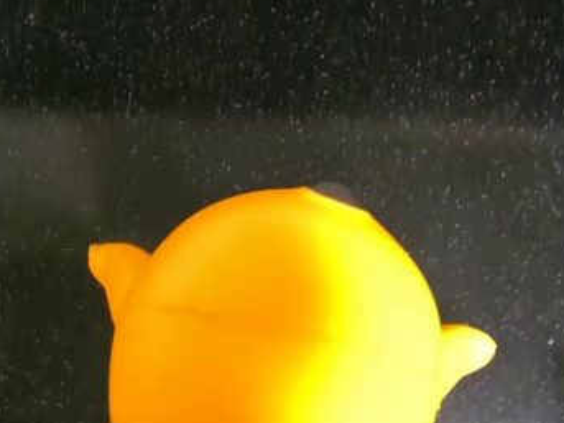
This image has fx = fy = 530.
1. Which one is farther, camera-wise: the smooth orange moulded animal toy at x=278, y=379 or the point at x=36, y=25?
the point at x=36, y=25
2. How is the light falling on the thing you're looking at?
Strong, bright light on its right side
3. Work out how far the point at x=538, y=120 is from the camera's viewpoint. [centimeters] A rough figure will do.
22cm
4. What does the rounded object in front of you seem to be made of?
It seems to be made of smooth moulded plastic or rubber.
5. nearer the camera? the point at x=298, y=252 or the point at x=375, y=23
the point at x=298, y=252
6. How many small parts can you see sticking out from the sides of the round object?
Two, one on each side
